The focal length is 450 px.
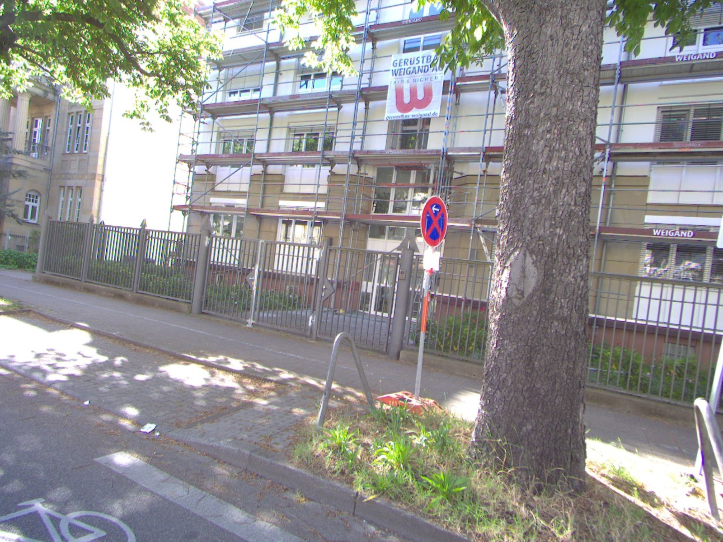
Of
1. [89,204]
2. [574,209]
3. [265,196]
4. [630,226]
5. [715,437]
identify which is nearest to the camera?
[574,209]

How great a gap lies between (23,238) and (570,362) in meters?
29.3

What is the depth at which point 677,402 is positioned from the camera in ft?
21.5

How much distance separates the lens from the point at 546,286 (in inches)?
127

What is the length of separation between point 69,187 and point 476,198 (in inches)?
883

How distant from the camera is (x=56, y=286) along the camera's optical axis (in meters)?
13.6

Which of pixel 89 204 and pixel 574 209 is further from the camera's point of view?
pixel 89 204

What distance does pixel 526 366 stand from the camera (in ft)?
10.6

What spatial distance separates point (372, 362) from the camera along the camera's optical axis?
7978 mm

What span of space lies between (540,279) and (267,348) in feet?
19.2

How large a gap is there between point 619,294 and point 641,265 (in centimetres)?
614

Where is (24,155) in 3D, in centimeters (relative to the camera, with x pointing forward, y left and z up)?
(2254, 1744, 575)

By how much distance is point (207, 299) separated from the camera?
437 inches

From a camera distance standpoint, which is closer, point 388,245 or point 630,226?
point 630,226

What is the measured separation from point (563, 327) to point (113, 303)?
37.8 ft

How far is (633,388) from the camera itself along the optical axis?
23.6 feet

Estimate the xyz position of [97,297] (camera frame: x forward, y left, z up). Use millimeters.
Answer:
(12209, 7414, -727)

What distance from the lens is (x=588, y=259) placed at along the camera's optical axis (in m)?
3.25

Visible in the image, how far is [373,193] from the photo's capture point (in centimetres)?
1613

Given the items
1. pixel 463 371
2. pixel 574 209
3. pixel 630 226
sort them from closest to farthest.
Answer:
pixel 574 209 → pixel 463 371 → pixel 630 226

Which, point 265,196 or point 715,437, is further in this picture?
point 265,196

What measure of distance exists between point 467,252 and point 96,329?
10213mm

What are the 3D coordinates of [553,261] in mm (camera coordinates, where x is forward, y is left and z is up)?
(3235, -1365, 62)
